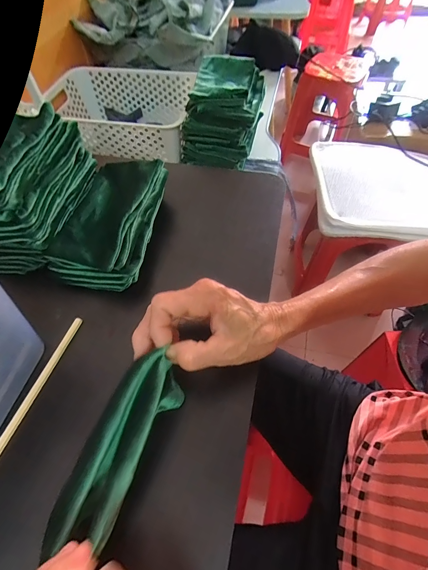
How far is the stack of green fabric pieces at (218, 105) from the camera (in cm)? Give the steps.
Opposite edges: (222, 55), (222, 168)
Physical size ≈ 21.0 cm
Apparent size = 168 - 55 = 113 px
Focal length ≈ 300 px
Depth = focal length * physical size / apparent size = 300 * 21.0 / 113 = 55.8 cm
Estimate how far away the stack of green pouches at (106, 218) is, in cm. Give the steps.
Opposite edges: (130, 161), (89, 288)
Physical size ≈ 16.7 cm
Apparent size = sqrt((130 - 89)^2 + (288 - 161)^2) = 133 px
Depth = focal length * physical size / apparent size = 300 * 16.7 / 133 = 37.7 cm
